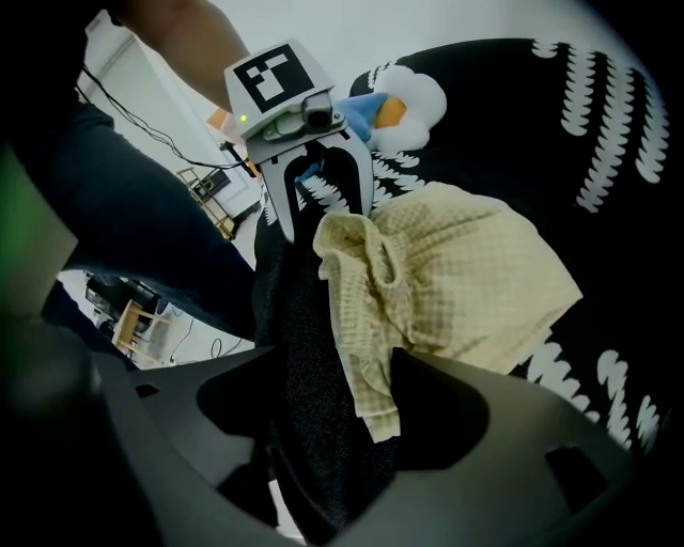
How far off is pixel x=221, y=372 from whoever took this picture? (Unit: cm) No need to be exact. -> About 4 cm.
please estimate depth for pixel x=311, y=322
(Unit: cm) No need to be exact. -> About 18 cm.
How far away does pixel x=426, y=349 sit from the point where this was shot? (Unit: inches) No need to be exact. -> About 4 in.
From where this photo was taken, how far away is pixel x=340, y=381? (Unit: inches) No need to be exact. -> About 5 in.
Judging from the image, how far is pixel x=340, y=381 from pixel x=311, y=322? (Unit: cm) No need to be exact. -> About 7 cm.
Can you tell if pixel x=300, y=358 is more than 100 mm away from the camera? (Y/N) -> Y.
